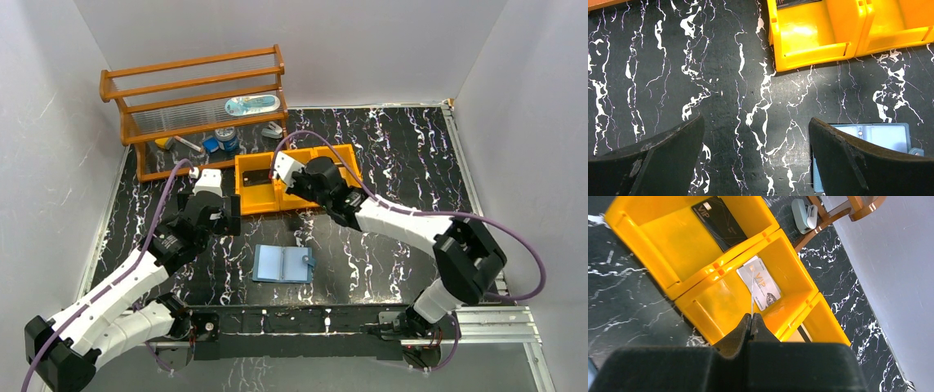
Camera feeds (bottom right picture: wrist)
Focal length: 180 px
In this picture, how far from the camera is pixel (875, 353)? 49.1 cm
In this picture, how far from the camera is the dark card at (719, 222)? 29.5 cm
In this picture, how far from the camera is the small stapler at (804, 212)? 35.4 cm
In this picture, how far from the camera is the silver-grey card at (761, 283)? 32.5 cm
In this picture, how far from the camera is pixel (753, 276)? 31.9 cm
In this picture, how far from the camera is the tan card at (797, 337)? 35.0 cm
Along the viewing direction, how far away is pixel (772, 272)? 33.2 cm
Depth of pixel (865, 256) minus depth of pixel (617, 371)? 44.8 cm
